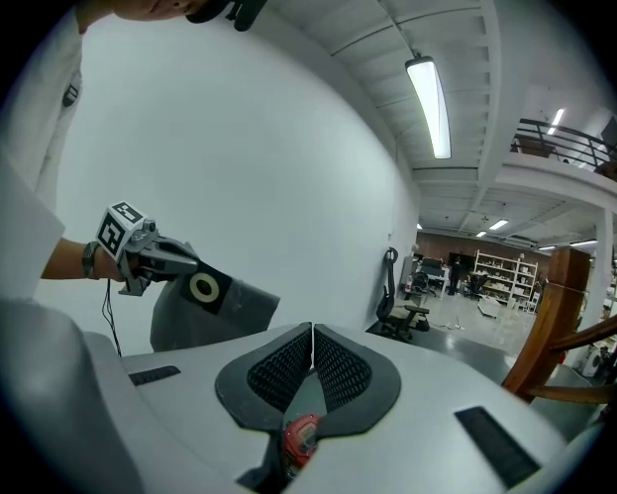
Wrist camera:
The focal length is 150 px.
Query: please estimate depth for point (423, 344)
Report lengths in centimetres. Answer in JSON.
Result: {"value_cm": 142.2}
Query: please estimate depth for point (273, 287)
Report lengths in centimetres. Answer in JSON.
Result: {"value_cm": 69.8}
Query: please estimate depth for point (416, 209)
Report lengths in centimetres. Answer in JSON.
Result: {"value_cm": 254.4}
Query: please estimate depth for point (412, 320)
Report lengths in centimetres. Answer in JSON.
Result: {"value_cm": 118.7}
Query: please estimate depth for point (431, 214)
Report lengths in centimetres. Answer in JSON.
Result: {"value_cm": 404.3}
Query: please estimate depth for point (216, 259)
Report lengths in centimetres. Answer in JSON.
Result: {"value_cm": 51.2}
